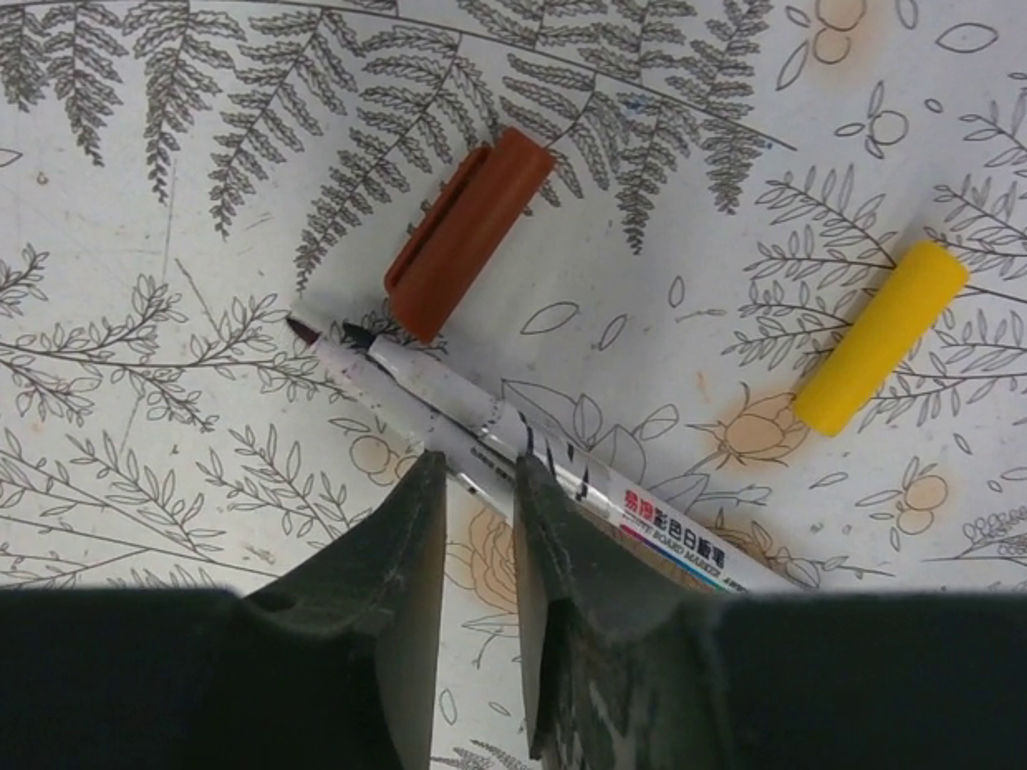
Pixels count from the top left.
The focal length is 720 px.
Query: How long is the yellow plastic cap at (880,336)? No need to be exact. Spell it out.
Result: Forty-two millimetres.
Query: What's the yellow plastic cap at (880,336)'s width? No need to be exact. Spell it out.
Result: Thirteen millimetres.
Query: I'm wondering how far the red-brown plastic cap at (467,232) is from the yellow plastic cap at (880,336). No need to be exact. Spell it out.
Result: Eighty-five millimetres.
